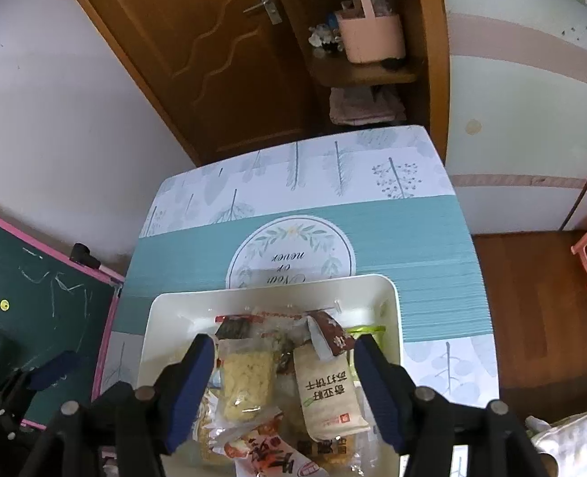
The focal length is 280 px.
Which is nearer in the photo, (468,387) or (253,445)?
(253,445)

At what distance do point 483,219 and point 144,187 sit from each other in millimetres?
1571

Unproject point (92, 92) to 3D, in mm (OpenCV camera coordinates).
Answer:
(-898, -706, 875)

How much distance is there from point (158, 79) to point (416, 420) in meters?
1.602

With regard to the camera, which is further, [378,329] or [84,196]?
[84,196]

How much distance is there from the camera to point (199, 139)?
1512 millimetres

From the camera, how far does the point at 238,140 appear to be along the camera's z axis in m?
1.522

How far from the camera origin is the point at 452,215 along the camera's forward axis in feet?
1.235

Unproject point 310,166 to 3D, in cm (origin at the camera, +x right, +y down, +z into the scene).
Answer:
(3.4, -14.1, 52.7)

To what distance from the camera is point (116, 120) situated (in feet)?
3.413

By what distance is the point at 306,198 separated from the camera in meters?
0.481

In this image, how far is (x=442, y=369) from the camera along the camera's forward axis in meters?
0.266

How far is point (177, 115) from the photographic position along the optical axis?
1.361m

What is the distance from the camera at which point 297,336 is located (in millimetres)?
319

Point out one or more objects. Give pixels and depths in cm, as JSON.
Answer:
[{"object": "tray", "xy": [390, 298], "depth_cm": 27.6}, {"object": "tablecloth", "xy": [417, 245], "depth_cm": 36.8}]

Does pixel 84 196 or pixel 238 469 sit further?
pixel 84 196

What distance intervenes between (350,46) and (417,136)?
1.224 feet

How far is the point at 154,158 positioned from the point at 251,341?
1353mm
